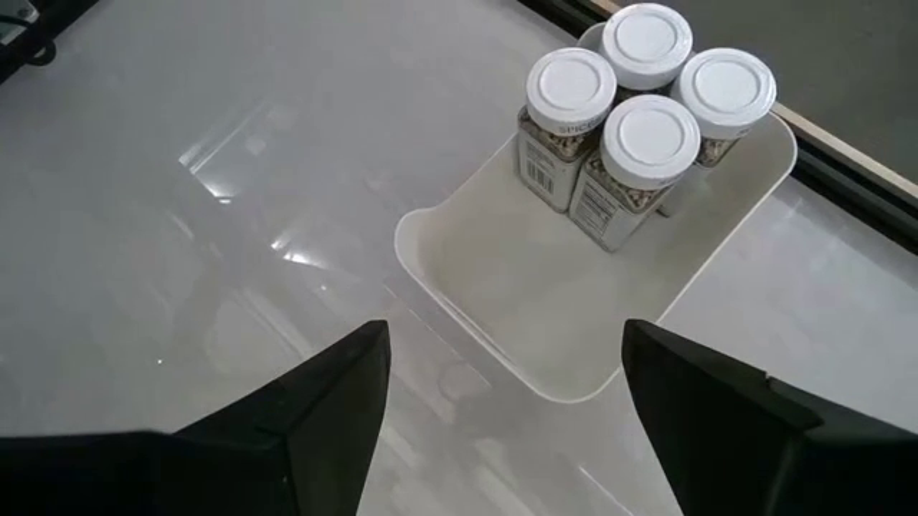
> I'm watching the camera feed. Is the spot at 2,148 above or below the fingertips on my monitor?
above
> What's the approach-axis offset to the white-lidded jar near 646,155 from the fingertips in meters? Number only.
0.129
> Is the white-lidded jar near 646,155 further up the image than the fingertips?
yes
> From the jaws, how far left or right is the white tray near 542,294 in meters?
right: 0.042
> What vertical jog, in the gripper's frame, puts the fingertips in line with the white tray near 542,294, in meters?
down: 0.079
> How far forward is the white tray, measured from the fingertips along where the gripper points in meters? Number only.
0.197
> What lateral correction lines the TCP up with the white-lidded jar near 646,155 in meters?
right: 0.075
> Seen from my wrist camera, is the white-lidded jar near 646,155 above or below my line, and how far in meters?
up: 0.025
